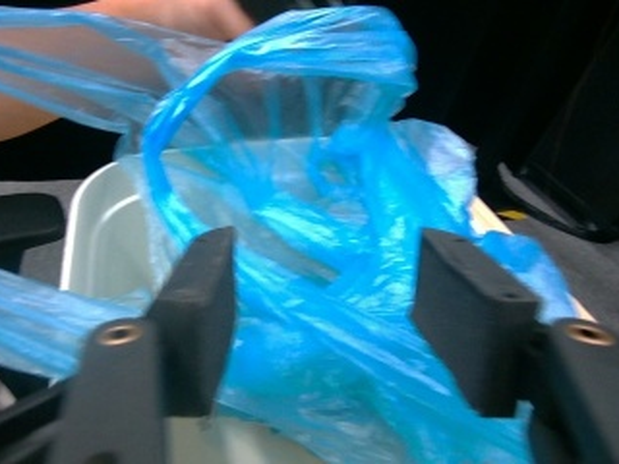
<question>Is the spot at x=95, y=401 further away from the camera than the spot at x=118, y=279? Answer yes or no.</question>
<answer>no</answer>
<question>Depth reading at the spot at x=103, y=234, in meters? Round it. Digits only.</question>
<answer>0.2</answer>
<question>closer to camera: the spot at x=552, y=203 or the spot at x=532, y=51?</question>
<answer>spot at x=532, y=51</answer>
